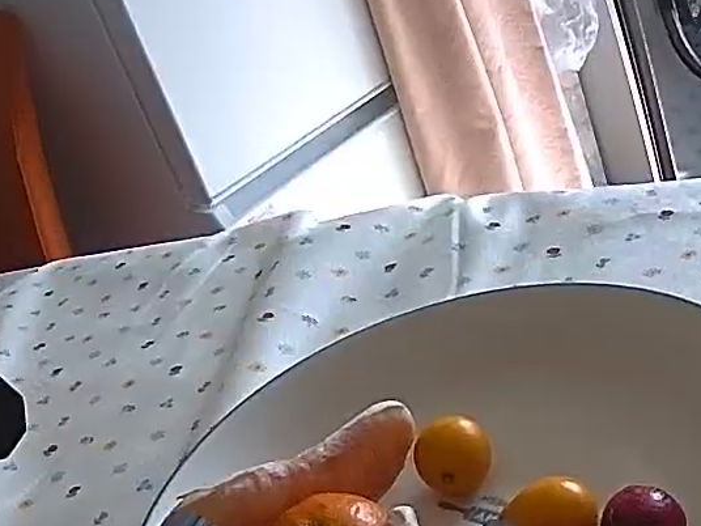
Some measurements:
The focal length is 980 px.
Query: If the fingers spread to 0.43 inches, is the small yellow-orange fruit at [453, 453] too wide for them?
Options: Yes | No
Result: Yes
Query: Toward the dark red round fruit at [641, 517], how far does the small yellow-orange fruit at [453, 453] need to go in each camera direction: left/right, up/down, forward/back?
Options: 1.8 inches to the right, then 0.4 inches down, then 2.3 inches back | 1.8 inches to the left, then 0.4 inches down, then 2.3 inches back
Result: 1.8 inches to the right, then 0.4 inches down, then 2.3 inches back
